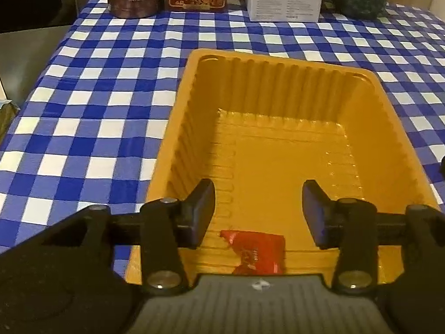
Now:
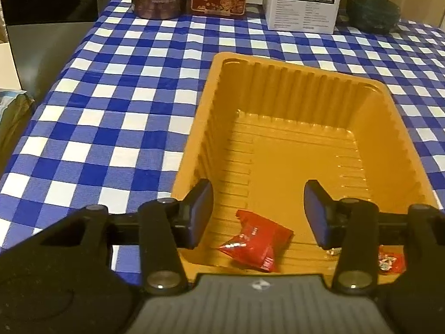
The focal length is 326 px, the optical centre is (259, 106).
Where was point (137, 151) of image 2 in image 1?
[113, 160]
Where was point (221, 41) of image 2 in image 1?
[200, 36]
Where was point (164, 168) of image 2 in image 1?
[142, 177]
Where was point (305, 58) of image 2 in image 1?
[289, 49]
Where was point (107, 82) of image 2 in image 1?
[83, 88]
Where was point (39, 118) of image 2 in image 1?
[14, 131]
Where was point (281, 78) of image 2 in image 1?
[263, 73]
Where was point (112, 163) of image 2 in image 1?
[88, 175]
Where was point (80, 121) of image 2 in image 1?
[55, 132]
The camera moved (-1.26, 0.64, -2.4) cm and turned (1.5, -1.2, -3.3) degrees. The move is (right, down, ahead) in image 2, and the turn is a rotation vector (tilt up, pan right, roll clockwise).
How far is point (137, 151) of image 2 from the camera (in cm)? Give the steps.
In image 1: (113, 160)
Lens distortion: too large to triangulate
Depth by eye ≈ 32.2 cm
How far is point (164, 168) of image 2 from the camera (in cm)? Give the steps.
In image 1: (142, 177)
Lens distortion: too large to triangulate
Depth by eye ≈ 31.0 cm
